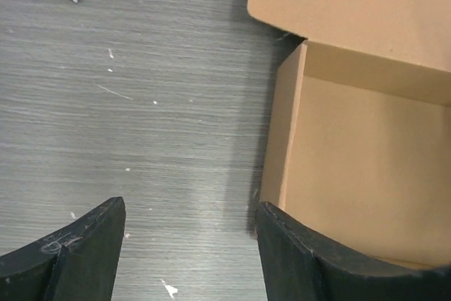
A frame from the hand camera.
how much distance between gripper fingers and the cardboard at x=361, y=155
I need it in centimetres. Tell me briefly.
My estimate: 27.3cm.
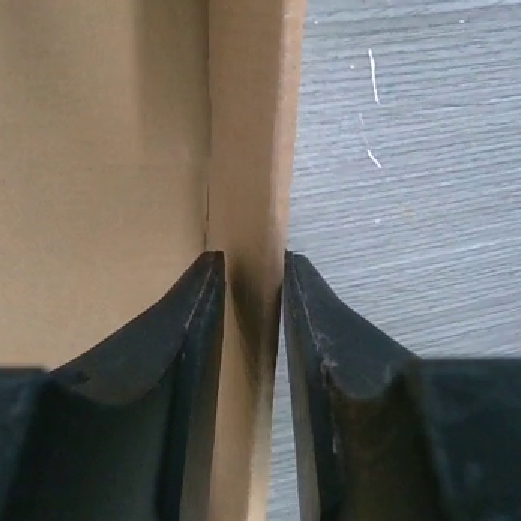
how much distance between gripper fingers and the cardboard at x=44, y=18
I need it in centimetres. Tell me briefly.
My estimate: 8.2cm.
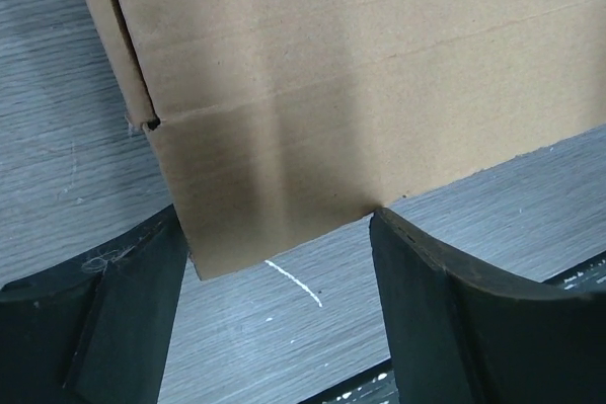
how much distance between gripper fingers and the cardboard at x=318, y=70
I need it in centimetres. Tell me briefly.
My estimate: 5.6cm.
